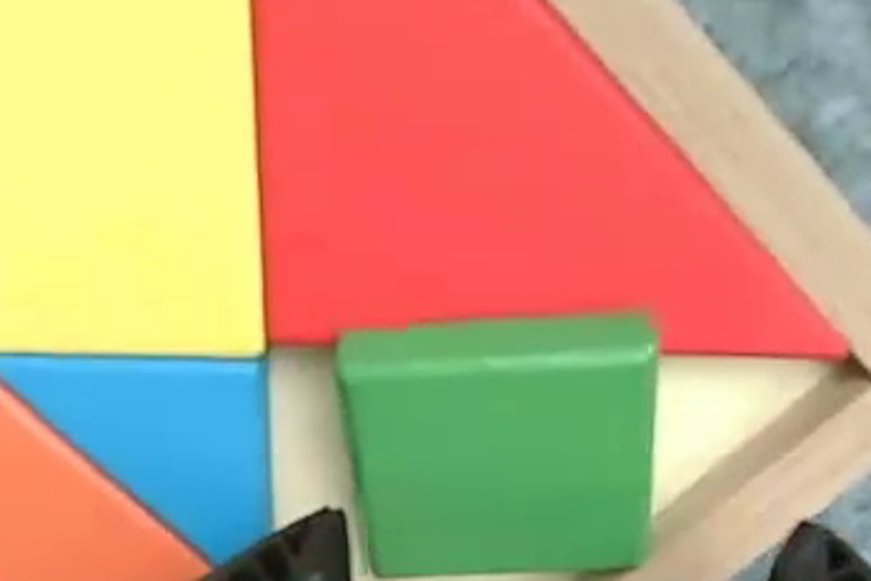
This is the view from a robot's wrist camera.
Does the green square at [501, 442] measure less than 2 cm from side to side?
no
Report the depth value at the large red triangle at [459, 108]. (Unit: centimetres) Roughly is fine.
12
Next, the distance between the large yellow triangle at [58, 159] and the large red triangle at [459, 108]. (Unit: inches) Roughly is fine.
2
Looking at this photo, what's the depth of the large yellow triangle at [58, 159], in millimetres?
125
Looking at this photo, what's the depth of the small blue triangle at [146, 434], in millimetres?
137
